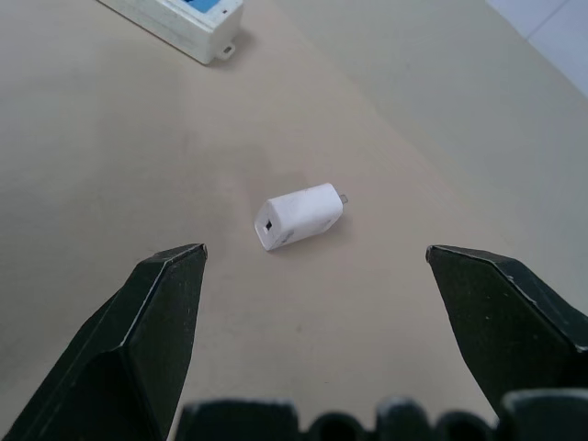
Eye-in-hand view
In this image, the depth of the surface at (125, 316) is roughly 6 centimeters.
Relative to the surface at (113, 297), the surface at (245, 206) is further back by 18 centimeters.
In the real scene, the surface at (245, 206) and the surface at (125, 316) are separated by 19 centimeters, point to point.
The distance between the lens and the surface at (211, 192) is 24 centimeters.
